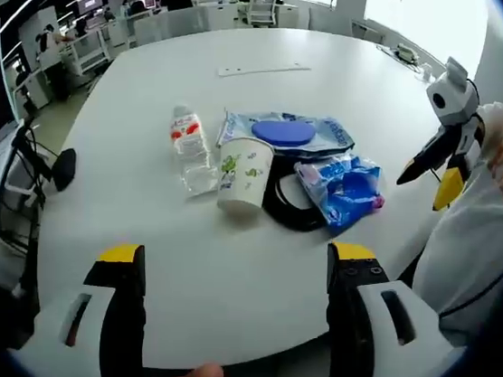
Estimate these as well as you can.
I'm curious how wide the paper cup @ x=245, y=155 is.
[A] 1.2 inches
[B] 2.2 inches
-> B
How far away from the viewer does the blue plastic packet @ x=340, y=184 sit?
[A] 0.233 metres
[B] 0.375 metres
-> A
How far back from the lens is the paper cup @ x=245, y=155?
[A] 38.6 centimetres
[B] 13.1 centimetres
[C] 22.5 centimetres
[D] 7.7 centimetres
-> C
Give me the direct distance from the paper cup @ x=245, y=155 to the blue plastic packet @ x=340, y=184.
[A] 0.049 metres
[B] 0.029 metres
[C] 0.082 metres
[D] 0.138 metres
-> D
